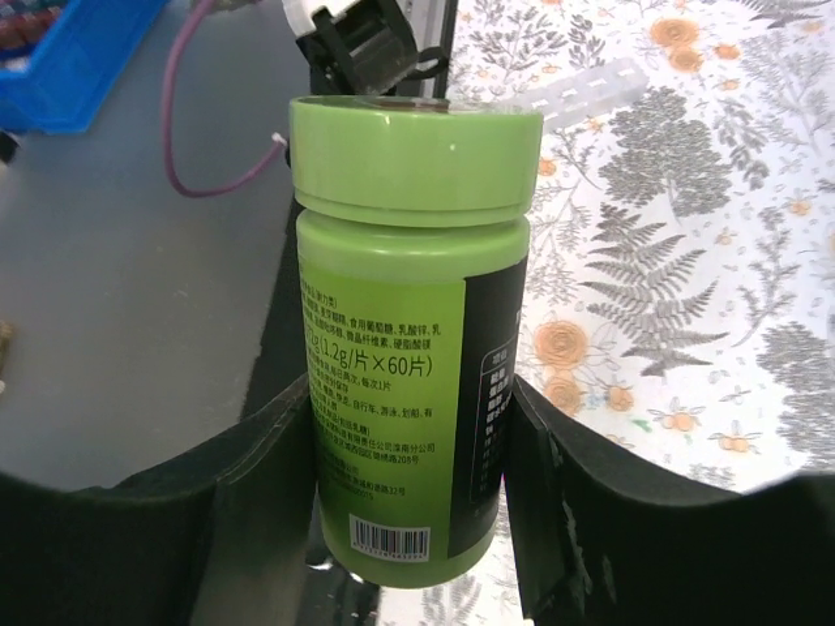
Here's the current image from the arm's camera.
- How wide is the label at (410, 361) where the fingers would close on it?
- 43 mm
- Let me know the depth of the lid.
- 84 mm
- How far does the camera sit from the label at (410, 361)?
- 99 mm
